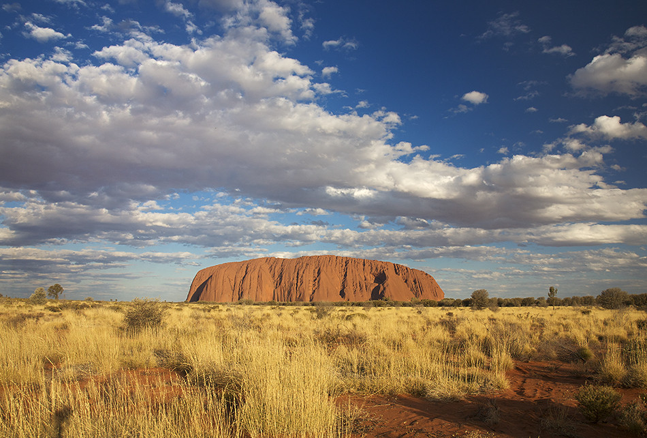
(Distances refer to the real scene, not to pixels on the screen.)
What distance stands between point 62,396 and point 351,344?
8.21 metres

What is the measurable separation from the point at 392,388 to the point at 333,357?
86.1 inches

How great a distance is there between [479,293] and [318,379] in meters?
42.3

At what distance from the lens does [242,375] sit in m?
5.57

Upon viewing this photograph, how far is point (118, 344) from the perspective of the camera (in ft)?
28.1

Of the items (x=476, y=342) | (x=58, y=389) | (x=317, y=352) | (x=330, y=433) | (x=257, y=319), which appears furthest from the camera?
(x=257, y=319)

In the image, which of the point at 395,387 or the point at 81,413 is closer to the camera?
the point at 81,413

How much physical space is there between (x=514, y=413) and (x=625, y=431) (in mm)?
1436

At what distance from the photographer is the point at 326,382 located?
497cm

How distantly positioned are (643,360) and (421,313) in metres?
21.6

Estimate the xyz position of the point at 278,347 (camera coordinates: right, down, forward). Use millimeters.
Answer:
(-846, 2433, 6141)

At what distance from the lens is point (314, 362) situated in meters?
5.61

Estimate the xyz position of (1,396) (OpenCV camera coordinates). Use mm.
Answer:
(-5413, 2984, 5449)

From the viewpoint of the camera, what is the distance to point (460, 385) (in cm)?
666

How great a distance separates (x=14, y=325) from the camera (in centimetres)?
1360

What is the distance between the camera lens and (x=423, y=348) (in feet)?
29.0

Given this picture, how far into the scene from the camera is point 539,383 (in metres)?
7.68

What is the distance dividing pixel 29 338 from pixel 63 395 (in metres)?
5.91

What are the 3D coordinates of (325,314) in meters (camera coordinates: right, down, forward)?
(0.17, 6.96, 23.55)

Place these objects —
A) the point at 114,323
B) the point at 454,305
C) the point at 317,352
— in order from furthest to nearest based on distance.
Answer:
the point at 454,305, the point at 114,323, the point at 317,352

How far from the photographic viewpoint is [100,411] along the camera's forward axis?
12.6 feet

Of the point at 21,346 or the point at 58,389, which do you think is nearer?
the point at 58,389

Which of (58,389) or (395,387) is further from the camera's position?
(395,387)
